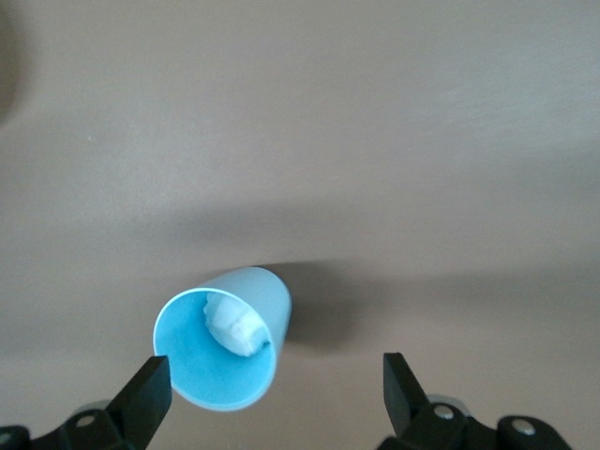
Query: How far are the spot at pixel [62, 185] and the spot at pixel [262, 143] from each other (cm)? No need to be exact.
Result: That's roughly 18 centimeters.
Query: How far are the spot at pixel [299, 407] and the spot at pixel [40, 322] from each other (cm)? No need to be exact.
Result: That's roughly 25 centimeters.
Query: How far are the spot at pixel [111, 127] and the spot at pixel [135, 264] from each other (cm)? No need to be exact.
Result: That's roughly 11 centimeters.
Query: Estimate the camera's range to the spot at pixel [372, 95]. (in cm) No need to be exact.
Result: I'd say 25 centimeters.
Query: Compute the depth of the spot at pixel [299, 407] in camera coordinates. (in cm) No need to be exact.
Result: The depth is 30 centimeters.
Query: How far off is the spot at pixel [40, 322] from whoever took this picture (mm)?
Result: It's roughly 330 millimeters from the lens.
